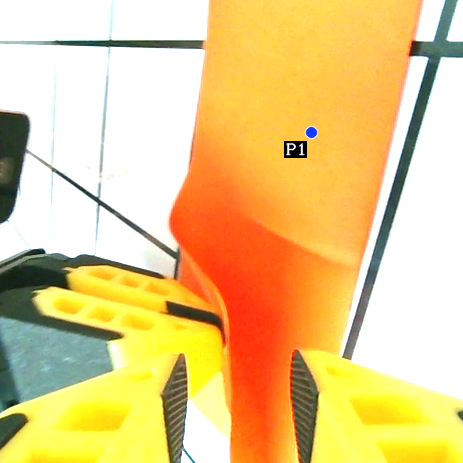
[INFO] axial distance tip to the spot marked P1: 65 mm
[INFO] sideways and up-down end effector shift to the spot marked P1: Right: 25 mm, up: 41 mm
